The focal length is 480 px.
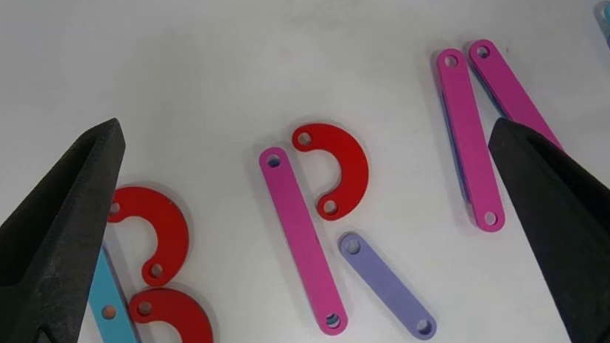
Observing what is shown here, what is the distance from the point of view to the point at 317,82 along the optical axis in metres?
0.341

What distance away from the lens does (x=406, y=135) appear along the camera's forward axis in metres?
0.343

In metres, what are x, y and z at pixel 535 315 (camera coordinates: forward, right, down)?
(0.340, 0.158, 0.099)

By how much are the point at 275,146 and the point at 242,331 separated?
0.127m

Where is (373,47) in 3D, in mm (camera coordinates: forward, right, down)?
(347, 49, -91)

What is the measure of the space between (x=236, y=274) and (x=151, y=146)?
0.106 meters

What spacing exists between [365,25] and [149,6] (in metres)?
0.158

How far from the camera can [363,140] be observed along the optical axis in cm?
34.0

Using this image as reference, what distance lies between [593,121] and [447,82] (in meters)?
0.114

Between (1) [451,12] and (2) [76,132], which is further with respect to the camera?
(1) [451,12]

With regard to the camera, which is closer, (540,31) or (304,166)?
(304,166)

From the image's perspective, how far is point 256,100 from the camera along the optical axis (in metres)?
0.335

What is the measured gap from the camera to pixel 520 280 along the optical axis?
0.342 metres

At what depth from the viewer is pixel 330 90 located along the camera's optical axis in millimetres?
341

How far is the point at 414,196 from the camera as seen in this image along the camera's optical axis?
1.115ft

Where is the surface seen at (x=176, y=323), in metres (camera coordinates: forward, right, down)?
(0.308, -0.084, 0.099)

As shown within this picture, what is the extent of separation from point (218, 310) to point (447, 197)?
0.177m

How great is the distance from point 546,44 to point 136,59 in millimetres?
301

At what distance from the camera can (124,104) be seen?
326mm

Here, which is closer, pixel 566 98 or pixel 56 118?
pixel 56 118

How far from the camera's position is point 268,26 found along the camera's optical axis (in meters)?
0.341
